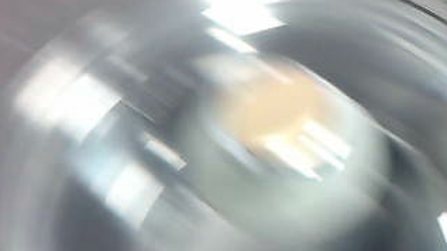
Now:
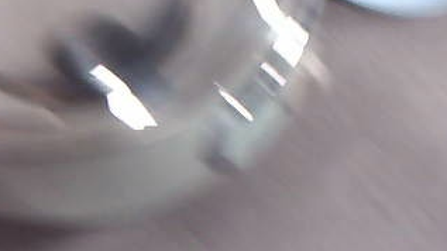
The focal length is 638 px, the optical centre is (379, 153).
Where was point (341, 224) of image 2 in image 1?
out of view
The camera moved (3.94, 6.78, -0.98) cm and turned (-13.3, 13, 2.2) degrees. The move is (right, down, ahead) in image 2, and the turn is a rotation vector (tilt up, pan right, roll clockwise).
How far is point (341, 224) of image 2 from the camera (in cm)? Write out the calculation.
In image 1: out of view, so can't triangulate
Depth by eye ≈ 39.4 cm
